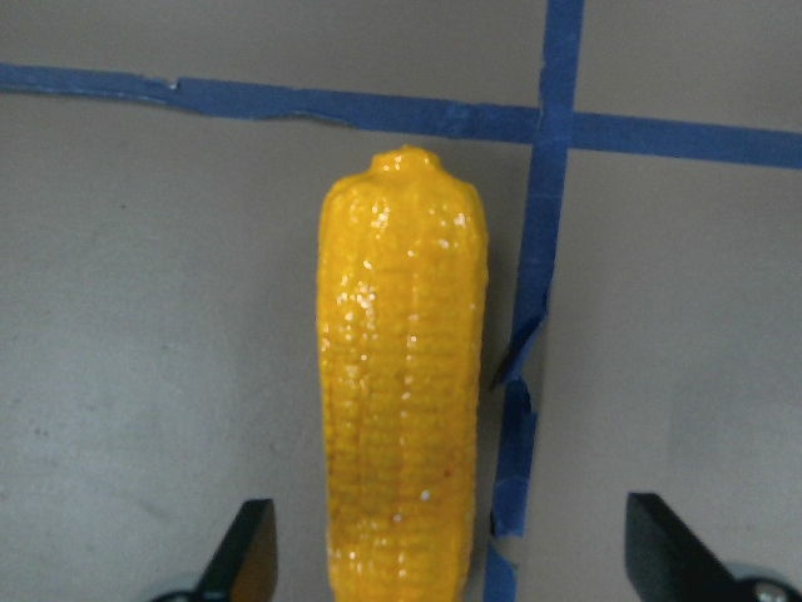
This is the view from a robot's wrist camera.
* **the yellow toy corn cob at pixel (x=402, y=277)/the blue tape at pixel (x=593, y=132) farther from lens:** blue tape
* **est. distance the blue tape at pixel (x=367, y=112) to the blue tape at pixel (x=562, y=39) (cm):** 5.6
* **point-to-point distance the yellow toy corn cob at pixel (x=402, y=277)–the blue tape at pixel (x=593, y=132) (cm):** 7.4
